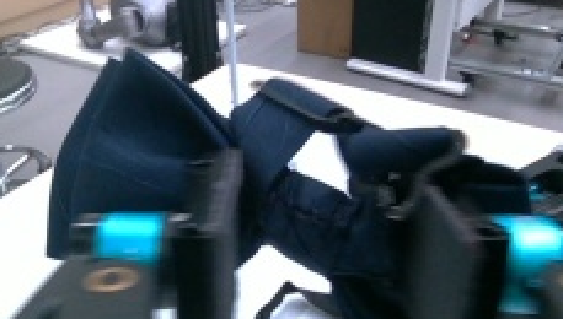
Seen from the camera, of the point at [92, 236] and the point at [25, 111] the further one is the point at [25, 111].
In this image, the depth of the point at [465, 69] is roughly 2.2 m.
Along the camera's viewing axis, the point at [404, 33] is 2.1 m out.
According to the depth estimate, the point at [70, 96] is 2.1 m from the camera.
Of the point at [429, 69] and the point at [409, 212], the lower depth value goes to the point at [409, 212].
